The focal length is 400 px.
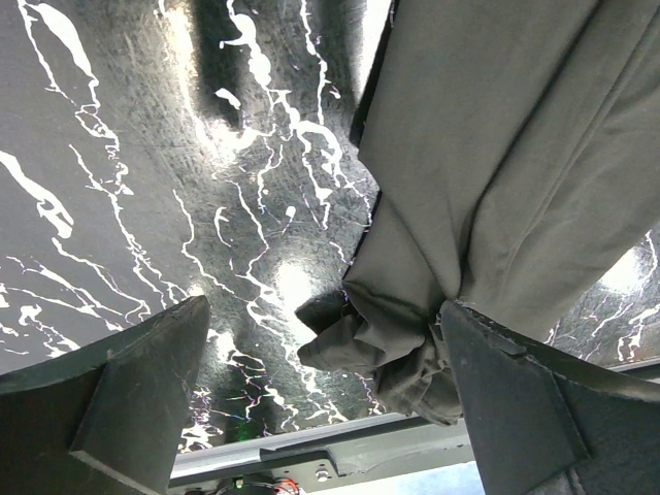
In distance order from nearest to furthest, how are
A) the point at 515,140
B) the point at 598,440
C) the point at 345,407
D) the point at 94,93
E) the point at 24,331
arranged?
the point at 598,440 → the point at 94,93 → the point at 515,140 → the point at 24,331 → the point at 345,407

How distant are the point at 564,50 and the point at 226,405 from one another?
13.63 inches

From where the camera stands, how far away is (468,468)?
1.676ft

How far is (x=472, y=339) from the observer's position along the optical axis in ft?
0.405

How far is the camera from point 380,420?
40.4cm

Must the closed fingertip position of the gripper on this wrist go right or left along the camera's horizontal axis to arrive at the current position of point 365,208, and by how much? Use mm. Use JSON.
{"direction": "right", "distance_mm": 21}

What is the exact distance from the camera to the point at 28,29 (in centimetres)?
15.4

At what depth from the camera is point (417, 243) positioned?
23.3 cm

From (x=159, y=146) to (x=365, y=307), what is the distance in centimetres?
15.2

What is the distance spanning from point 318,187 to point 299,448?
1.065ft

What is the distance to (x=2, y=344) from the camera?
0.269 metres

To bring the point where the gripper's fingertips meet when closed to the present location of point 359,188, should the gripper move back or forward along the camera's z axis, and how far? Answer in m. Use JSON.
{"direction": "forward", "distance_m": 0.068}

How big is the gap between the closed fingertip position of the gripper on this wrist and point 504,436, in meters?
0.072

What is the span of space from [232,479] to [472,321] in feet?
1.329

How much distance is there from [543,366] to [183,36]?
0.171m

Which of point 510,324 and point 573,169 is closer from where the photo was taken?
point 573,169

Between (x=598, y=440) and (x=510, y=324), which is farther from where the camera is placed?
(x=510, y=324)

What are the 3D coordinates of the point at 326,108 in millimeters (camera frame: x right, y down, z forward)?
(-2, -66, 186)

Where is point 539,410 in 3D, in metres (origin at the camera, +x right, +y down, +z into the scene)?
(0.046, 0.035, 0.087)

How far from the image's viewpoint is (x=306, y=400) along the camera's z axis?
0.361 metres

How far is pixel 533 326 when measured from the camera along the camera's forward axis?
0.980ft

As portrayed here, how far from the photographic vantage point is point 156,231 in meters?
0.222

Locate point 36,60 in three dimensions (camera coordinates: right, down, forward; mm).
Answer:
(-119, -77, 161)

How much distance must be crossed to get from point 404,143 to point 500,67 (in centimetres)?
5.3

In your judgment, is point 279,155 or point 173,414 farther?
point 279,155

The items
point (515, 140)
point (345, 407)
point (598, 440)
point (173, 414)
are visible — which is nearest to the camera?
point (598, 440)

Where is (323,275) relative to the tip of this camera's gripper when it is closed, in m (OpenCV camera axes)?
(-0.003, -0.004, 0.109)
